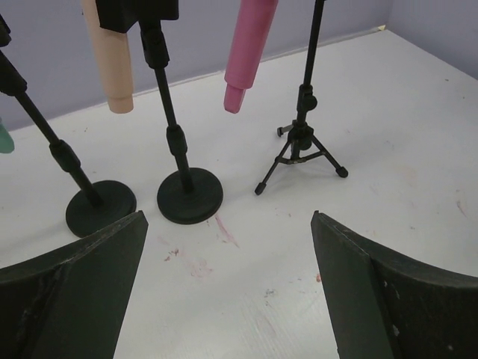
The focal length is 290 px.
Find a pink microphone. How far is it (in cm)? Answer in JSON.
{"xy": [256, 13], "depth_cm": 26.1}
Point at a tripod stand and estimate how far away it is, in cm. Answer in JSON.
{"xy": [301, 137], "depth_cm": 45.6}
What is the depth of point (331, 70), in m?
0.731
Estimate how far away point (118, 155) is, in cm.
56.2
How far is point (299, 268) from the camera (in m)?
0.414
